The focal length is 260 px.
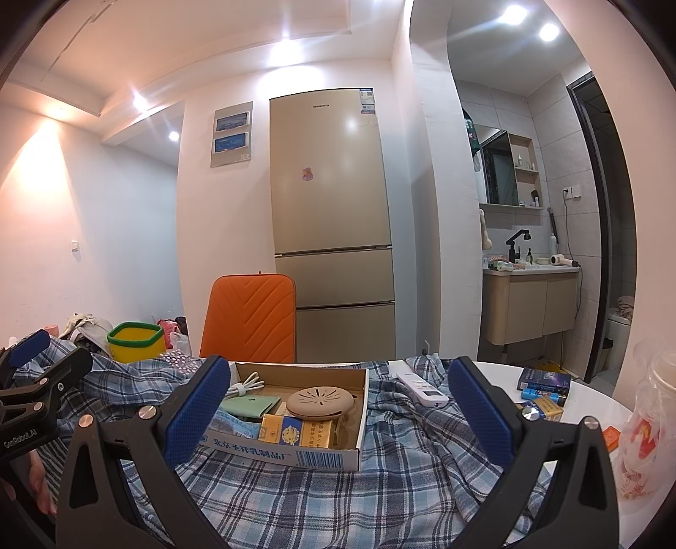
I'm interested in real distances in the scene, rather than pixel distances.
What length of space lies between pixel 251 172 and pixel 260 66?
37.84 inches

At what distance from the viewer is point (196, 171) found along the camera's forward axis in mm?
1615

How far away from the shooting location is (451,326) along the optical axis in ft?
4.040

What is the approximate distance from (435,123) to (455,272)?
0.794 m

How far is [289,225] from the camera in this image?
1126 millimetres

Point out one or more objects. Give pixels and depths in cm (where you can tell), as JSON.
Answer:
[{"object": "shallow cardboard box", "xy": [295, 454], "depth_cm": 22.8}, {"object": "bare table", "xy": [498, 371], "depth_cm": 40.0}, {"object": "blue plaid cloth", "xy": [405, 477], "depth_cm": 20.7}, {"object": "round beige disc", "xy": [320, 402], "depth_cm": 28.4}, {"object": "plastic bag", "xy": [646, 425]}, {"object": "white remote", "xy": [418, 388], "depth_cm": 34.5}]

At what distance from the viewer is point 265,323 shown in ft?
2.352

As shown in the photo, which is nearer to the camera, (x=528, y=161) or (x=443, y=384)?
(x=443, y=384)

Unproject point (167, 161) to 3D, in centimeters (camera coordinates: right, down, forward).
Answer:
(-234.0, -166.5, 274.3)

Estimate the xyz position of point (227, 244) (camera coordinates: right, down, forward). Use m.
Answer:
(-0.757, -0.261, 1.675)

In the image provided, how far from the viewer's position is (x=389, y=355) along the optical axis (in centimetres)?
118.3

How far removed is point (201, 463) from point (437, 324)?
125.6 cm

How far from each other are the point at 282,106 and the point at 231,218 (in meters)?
0.867

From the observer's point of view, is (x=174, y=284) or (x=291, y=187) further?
(x=174, y=284)

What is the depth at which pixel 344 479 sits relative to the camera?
211 millimetres

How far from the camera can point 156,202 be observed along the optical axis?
270.3 centimetres

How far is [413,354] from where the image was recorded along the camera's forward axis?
5.698 feet

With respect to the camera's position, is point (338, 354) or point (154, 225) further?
point (154, 225)
